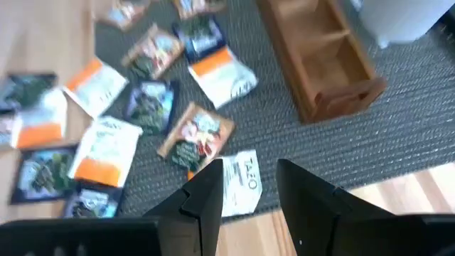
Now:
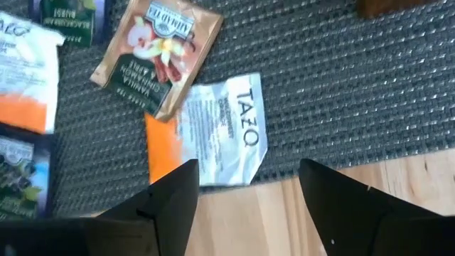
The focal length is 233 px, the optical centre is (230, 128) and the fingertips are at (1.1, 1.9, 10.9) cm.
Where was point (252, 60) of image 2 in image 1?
[250, 144]
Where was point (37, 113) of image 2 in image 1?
[114, 174]
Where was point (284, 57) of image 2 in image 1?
[267, 142]
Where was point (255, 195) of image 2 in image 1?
[256, 223]
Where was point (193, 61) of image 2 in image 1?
[218, 143]
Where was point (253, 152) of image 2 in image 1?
[254, 193]
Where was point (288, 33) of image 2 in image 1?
[268, 130]
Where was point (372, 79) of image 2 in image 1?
[313, 153]
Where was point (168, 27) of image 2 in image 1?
[205, 126]
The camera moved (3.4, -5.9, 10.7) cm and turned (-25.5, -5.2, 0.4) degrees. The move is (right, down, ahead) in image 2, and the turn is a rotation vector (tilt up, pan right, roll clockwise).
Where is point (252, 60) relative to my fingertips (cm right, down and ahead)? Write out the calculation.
Same point in image 1: (250, 144)
Lens distortion: small
With the camera's turn undone = (250, 144) rotated by (25.5, 5.2, -0.4) degrees = (274, 35)
Disparity in y = 35 - 60 = -25 px
Pixels from centre = 35 - 128 = -93 px
Depth = (focal length * move down - pixels from centre * move ahead) / disparity = (233 * (-5.9) - (-93) * 10.7) / (-25) = (-1374.7 - (-995.1)) / (-25) = -379.6 / (-25) = 15.2 cm
Right of the camera = (x - centre x) * depth / focal length = (252 - 230) * 15.2 / 233 = 1.4 cm
Down from the camera = (y - centre y) * depth / focal length = (60 - 128) * 15.2 / 233 = -4.4 cm
Offset = (right, down, depth) - fingertips = (1.4, -4.4, 15.2) - (1.1, 1.9, 10.9) = (0.3, -6.3, 4.3) cm
Would the fingertips close on that exact spot? no
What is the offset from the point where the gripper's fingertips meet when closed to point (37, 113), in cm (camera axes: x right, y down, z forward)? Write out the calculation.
Same point in image 1: (114, 174)
Lens distortion: small
With the camera's turn undone = (114, 174) rotated by (25.5, 5.2, -0.4) degrees = (138, 69)
Disparity in x = 138 - 37 = 101 px
Pixels from centre = 138 - 230 = -92 px
Depth = (focal length * move right - pixels from centre * move ahead) / disparity = (233 * 3.4 - (-92) * 10.7) / 101 = (792.2 - (-984.4)) / 101 = 1776.6 / 101 = 17.6 cm
Right of the camera ≈ -14.9 cm
Down from the camera ≈ -1.1 cm
Offset = (right, down, depth) - fingertips = (-14.9, -1.1, 17.6) - (1.1, 1.9, 10.9) = (-16.0, -3.0, 6.7) cm
Would the fingertips close on that exact spot? no
